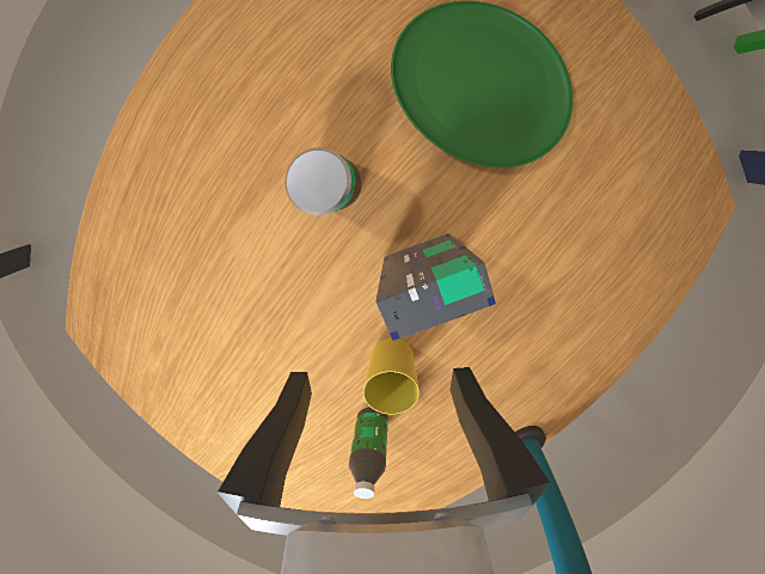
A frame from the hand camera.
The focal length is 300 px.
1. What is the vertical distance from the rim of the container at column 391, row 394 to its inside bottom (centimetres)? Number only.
10
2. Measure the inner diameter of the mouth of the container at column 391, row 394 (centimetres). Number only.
7
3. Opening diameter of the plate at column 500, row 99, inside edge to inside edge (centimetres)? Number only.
27
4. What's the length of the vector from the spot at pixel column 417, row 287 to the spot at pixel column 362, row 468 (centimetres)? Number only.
31
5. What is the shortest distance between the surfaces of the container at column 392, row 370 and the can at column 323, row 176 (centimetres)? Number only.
21
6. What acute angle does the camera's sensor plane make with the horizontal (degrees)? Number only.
18
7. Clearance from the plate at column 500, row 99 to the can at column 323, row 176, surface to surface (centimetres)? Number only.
10
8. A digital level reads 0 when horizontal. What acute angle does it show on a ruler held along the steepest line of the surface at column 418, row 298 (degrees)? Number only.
0
